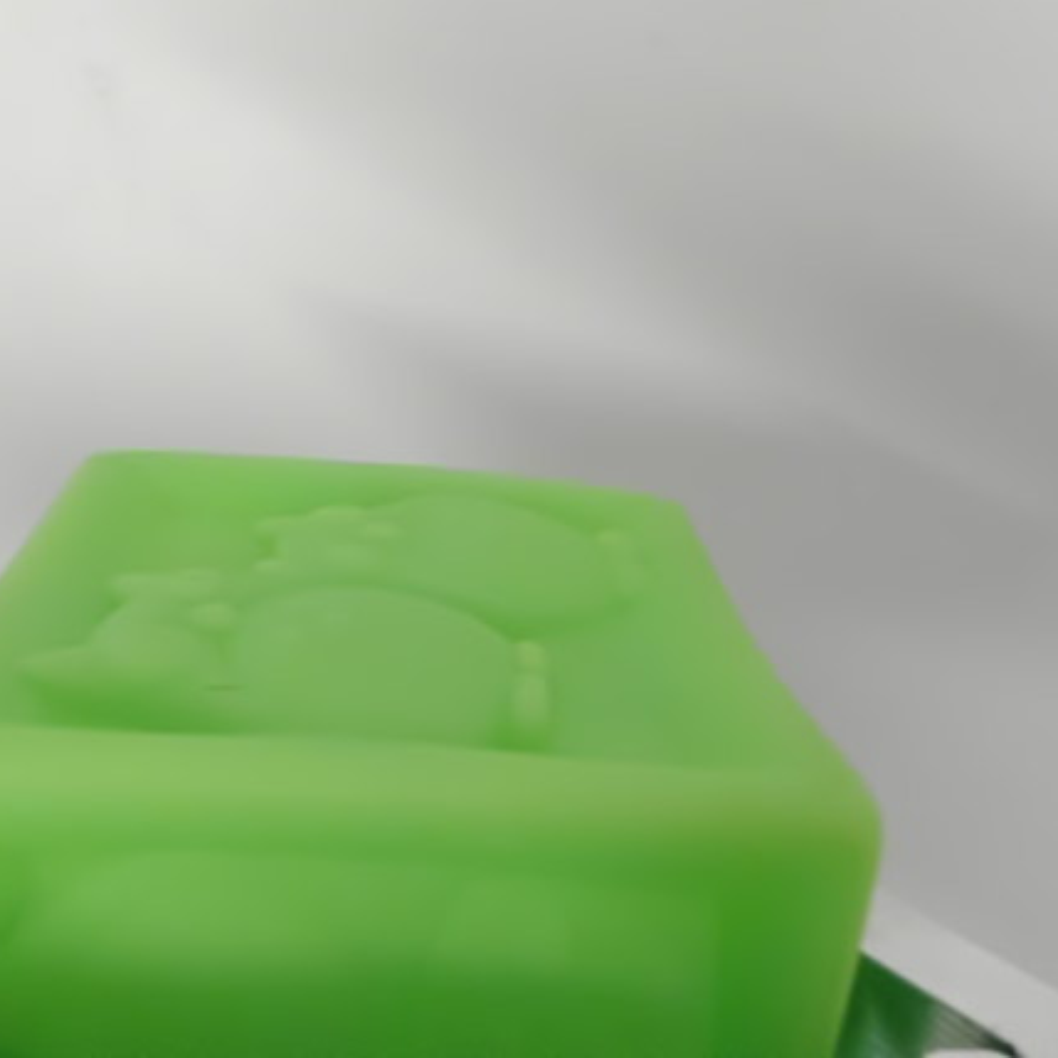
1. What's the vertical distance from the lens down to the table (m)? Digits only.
0.196
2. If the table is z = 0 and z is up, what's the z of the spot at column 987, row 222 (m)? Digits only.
0.000
